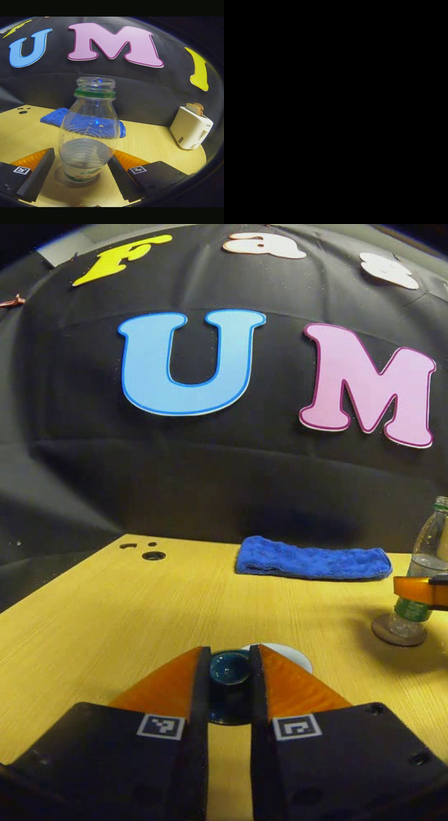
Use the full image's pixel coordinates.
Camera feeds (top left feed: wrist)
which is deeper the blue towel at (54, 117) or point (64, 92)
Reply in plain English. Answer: Of the blue towel at (54, 117) and point (64, 92), the one with the larger depth is point (64, 92).
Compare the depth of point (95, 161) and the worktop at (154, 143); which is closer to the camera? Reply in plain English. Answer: Checking point (95, 161) against the worktop at (154, 143), the one with less depth is point (95, 161).
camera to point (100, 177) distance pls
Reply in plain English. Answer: Point (100, 177) appears at a camera distance of 0.166 m.
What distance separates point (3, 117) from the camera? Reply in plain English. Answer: From where the picture was taken, point (3, 117) is about 0.257 m away.
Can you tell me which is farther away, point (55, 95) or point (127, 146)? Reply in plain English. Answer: Depth comparison of point (55, 95) and point (127, 146): the farther is point (55, 95).
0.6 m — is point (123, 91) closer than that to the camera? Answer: yes
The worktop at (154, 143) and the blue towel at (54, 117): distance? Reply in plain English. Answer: Taking depth into account, the worktop at (154, 143) and the blue towel at (54, 117) are 0.398 m apart.
